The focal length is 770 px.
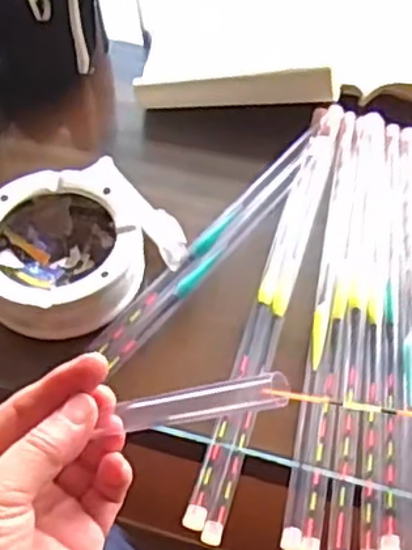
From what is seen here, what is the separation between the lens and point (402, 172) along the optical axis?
28.46 inches

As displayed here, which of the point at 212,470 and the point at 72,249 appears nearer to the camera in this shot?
the point at 212,470

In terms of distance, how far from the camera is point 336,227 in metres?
0.689

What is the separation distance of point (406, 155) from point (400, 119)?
4.2cm

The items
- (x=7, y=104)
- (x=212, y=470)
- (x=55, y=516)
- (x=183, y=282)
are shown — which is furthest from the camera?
(x=7, y=104)

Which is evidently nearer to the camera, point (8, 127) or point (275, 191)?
point (275, 191)

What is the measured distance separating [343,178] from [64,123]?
0.322 metres

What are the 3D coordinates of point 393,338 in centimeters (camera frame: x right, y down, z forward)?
(14.6, 5.1, 61.7)

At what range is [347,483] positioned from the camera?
549 mm

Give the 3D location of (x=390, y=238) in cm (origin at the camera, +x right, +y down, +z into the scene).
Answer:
(15.6, -2.9, 68.0)

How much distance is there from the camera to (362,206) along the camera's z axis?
0.703 metres

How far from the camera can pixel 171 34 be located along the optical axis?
867mm

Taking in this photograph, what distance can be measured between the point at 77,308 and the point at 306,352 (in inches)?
7.20

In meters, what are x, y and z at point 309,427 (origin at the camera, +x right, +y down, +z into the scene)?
(0.077, 0.114, 0.575)

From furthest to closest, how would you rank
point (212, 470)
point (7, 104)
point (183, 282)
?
point (7, 104)
point (183, 282)
point (212, 470)

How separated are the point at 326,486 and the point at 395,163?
12.65 inches

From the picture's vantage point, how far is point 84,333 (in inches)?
24.33

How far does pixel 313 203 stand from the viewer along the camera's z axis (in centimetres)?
70.4

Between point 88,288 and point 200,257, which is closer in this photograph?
point 88,288

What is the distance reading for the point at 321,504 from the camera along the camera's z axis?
21.20 inches

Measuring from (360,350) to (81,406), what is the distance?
34.2 centimetres

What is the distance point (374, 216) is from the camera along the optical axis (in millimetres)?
696

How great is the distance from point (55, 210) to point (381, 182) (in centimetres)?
29.2
